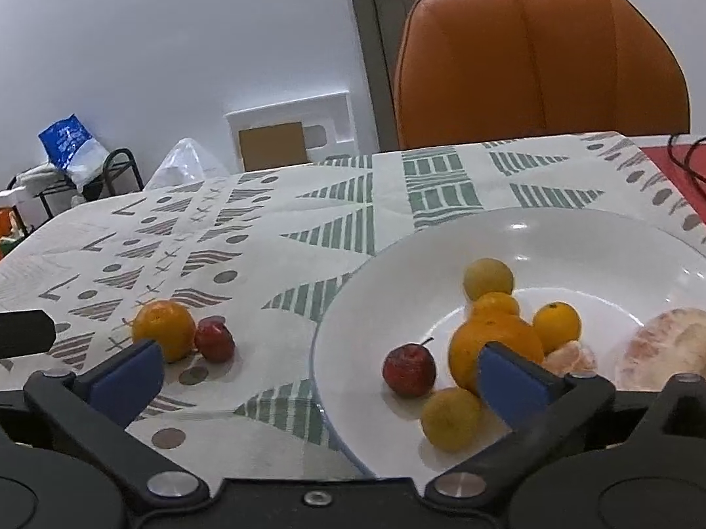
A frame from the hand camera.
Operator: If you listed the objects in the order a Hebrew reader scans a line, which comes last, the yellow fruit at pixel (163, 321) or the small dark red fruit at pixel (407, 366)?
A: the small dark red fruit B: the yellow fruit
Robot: B
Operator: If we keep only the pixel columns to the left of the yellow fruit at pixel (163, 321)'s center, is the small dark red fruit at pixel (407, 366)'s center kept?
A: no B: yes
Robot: A
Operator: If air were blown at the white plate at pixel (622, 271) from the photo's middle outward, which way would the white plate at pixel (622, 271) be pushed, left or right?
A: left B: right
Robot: B
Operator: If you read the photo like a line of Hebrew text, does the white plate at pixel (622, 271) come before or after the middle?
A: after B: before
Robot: B
